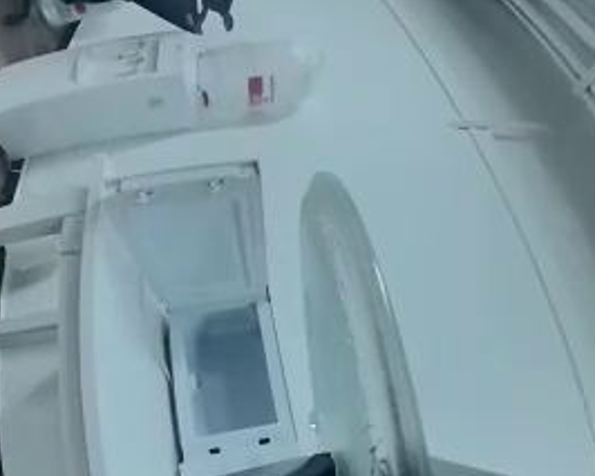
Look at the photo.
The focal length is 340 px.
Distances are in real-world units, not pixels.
| point-to-point distance the point at (171, 251)–the point at (81, 358) | 257 mm |
| camera-to-point at (215, 430) distance | 640 mm |
| distance from camera to the point at (222, 195) | 526 mm |
| range to the point at (70, 63) | 1206 mm |
| sensor-to-point at (81, 358) distance | 382 mm |
| the point at (253, 316) depth from viewpoint | 780 mm |
